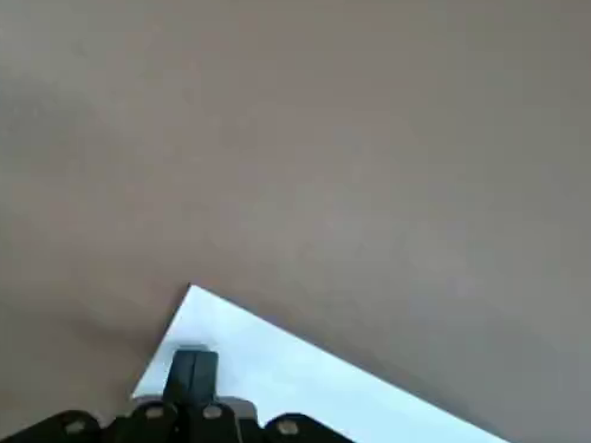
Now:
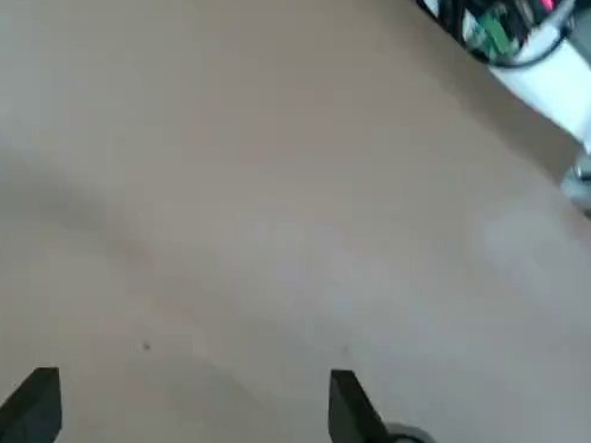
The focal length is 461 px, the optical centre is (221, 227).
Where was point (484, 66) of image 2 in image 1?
out of view
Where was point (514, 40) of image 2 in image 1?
out of view
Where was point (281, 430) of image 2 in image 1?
[197, 148]
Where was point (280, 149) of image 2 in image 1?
out of view
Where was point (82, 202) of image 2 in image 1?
out of view
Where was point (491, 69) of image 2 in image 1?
out of view
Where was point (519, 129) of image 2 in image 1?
out of view
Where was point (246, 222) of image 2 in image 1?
out of view
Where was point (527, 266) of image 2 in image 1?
out of view
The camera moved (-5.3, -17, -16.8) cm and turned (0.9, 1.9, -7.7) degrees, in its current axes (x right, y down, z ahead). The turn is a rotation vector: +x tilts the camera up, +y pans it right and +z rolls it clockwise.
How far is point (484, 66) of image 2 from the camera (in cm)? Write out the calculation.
Match in image 1: out of view, so can't triangulate
Depth by eye ≈ 33.2 cm
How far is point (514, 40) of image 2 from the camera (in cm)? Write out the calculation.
Match in image 1: out of view, so can't triangulate
Depth by eye ≈ 31.4 cm
